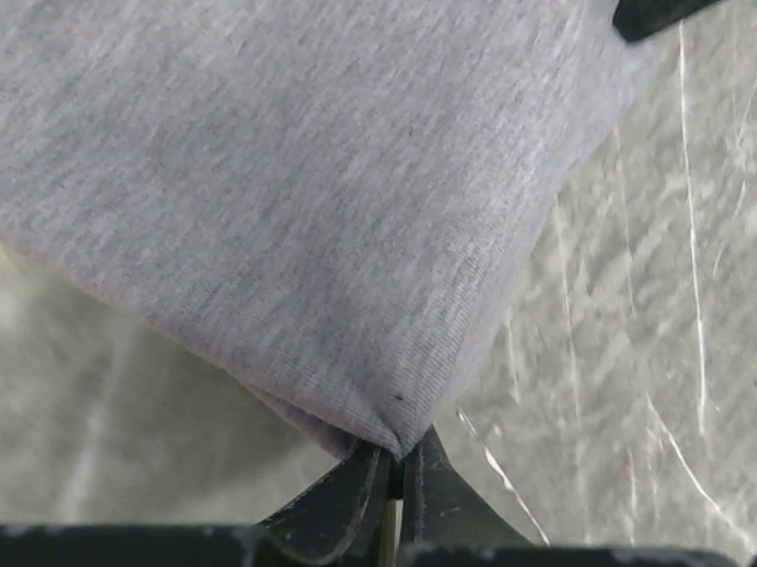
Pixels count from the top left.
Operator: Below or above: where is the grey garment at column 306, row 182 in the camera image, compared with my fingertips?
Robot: above
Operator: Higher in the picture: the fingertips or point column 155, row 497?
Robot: the fingertips
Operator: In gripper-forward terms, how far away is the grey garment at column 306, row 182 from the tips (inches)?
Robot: ~2.2 inches
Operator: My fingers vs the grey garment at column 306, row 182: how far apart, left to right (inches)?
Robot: left 1.1 inches
